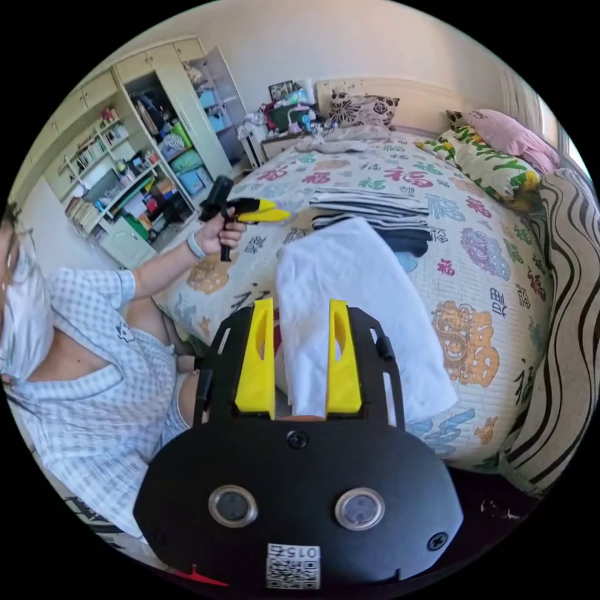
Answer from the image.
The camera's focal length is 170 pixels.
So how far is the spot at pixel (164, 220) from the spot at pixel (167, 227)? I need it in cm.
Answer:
12.8 centimetres
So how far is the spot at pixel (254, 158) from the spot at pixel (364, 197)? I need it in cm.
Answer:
219.2 centimetres
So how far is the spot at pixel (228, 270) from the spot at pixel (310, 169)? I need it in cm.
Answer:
68.2 centimetres
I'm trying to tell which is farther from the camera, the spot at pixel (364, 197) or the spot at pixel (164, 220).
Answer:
the spot at pixel (164, 220)
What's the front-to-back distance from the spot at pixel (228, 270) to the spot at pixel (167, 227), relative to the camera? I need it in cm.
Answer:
154.7 centimetres
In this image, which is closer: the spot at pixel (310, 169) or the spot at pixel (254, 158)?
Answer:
the spot at pixel (310, 169)
